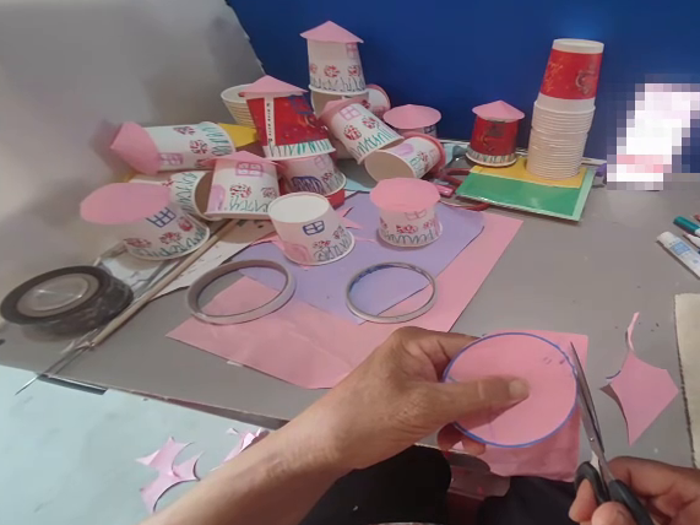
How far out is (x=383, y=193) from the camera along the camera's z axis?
1.257 feet

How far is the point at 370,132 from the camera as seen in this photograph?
44.5 centimetres

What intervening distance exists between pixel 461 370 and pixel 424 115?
0.43m

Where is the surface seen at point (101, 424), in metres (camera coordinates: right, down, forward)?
(-0.486, 0.455, 1.117)

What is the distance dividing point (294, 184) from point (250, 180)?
64mm

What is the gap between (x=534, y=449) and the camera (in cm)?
24.4

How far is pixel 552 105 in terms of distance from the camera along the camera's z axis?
1.275 ft

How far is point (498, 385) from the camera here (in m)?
0.19

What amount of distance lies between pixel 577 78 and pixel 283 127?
31.1cm

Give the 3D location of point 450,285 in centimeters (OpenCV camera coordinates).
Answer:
(9.5, 3.1, 37.7)

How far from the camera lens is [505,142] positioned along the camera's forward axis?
463mm

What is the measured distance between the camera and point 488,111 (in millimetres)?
443

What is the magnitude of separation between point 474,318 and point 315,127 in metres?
0.31

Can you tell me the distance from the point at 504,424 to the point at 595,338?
6.39 inches

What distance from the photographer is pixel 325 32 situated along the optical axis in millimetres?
448

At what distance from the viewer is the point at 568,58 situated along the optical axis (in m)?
0.34

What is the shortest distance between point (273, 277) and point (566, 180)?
371 mm

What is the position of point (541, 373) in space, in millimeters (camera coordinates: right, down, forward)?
(102, 83, 200)
